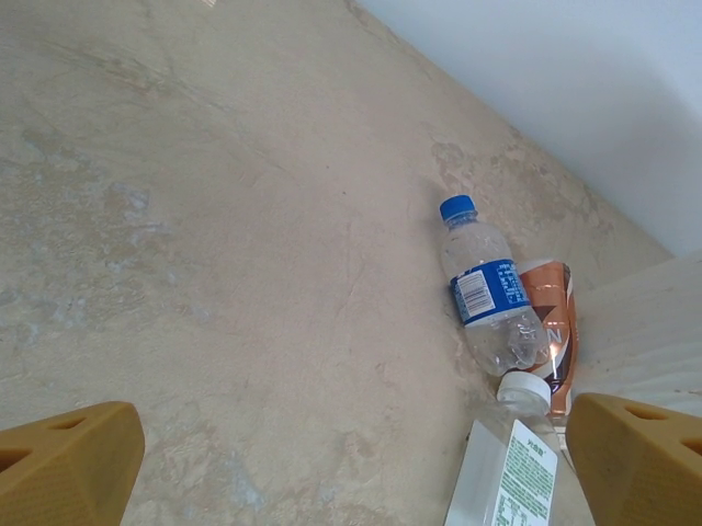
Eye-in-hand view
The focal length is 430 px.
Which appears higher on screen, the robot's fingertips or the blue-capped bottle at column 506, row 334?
the blue-capped bottle at column 506, row 334
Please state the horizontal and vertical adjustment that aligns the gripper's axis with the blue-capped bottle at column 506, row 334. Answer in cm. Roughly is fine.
right 12, down 13
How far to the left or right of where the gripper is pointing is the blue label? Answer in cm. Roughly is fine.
right 11
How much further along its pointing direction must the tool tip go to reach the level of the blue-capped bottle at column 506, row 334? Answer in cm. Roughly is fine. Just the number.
21
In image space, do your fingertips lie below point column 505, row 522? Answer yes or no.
no
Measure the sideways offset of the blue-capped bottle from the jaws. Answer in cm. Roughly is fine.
right 12
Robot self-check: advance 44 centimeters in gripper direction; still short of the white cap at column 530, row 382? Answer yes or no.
no
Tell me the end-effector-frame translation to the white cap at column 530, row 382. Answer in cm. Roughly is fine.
right 15, down 17, forward 20
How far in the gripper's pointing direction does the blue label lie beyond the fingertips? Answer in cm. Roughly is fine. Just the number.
23
